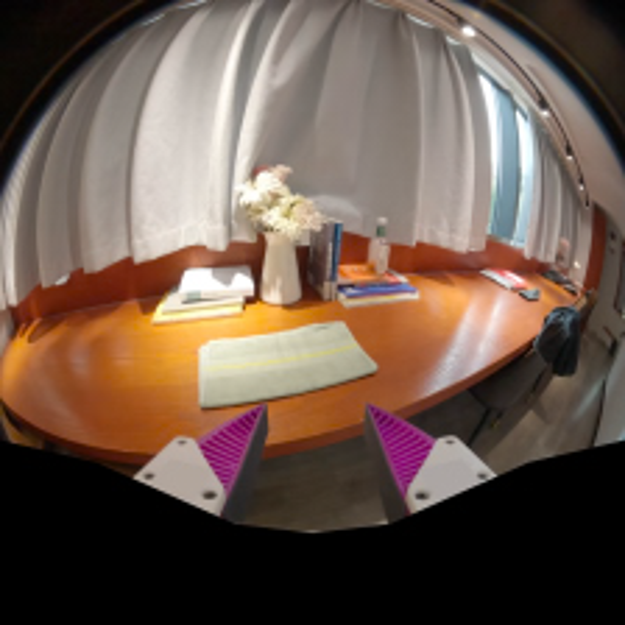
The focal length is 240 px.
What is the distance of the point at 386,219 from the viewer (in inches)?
29.14

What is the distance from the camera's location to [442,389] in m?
0.44

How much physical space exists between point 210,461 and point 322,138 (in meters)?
0.86

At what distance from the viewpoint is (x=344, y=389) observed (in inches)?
17.43

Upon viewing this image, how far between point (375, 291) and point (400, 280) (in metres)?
0.15

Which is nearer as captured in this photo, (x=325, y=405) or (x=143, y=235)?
(x=325, y=405)

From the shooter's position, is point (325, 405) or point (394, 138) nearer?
point (325, 405)

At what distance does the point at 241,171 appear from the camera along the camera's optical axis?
0.53 meters

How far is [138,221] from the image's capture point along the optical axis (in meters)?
0.49

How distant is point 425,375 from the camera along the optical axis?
47.4 cm

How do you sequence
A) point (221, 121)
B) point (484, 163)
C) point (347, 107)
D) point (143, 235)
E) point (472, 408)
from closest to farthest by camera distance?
point (221, 121) < point (143, 235) < point (347, 107) < point (484, 163) < point (472, 408)

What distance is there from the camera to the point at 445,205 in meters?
0.82

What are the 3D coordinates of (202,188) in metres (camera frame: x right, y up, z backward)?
(-0.341, 0.381, -0.628)

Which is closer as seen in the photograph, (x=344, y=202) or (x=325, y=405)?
(x=325, y=405)

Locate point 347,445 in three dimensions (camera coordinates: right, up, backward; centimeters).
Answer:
(16.6, -64.5, -105.1)

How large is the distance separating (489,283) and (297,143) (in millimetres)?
1132

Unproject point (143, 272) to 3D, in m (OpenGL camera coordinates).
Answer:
(-0.593, 0.139, -0.696)

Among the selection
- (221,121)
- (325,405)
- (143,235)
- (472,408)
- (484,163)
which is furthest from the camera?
(472,408)

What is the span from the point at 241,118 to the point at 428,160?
0.69 metres

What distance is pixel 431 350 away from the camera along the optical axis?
551 millimetres

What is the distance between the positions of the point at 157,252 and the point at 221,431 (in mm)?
652

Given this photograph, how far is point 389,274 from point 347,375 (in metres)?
0.54

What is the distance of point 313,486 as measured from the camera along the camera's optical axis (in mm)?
850
